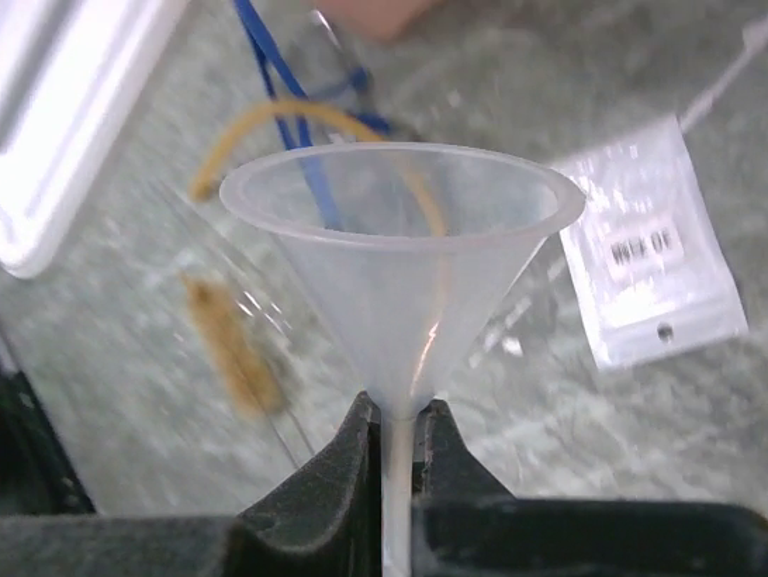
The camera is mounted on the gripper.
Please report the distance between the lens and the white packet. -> ~24.7 cm.
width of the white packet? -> ~5.8 cm.
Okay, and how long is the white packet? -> ~9.4 cm.
